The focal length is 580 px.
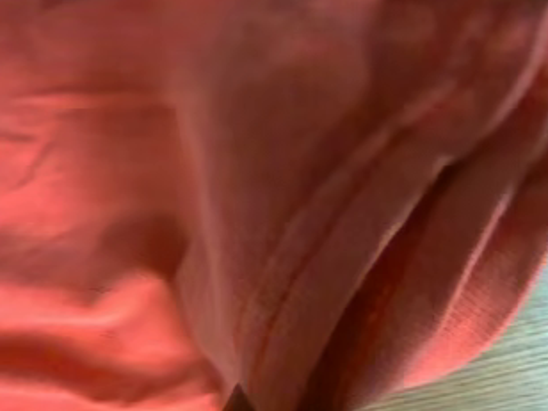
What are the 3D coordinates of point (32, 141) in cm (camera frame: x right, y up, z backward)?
(-7.1, 1.9, -17.1)

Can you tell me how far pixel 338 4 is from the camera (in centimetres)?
13.0

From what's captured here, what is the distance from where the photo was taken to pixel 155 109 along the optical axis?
162 millimetres

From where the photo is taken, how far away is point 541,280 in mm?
170

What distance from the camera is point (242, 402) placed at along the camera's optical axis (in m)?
0.083

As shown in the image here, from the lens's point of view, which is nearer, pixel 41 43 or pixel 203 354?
pixel 41 43

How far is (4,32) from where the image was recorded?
0.158 metres

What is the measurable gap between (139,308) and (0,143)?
0.065 meters

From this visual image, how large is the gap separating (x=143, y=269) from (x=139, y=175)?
0.029 metres

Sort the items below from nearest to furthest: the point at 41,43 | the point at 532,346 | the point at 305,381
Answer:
the point at 305,381
the point at 41,43
the point at 532,346

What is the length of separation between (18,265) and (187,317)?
0.057 meters

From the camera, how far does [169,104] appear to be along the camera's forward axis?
0.521ft

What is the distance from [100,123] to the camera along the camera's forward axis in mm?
167

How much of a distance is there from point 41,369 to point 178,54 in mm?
119

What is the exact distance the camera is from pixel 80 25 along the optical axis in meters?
0.155

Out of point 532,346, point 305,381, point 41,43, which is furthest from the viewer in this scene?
point 532,346

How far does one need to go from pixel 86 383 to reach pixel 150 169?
3.15 inches

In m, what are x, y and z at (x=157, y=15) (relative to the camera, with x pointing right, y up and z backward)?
(-0.030, 0.050, -0.150)

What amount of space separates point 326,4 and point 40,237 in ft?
0.377

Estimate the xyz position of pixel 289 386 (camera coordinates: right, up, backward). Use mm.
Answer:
(2, -26, -83)

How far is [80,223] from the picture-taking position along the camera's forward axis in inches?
7.07

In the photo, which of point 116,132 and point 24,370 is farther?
point 24,370

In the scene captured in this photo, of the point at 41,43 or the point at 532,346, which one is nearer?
the point at 41,43
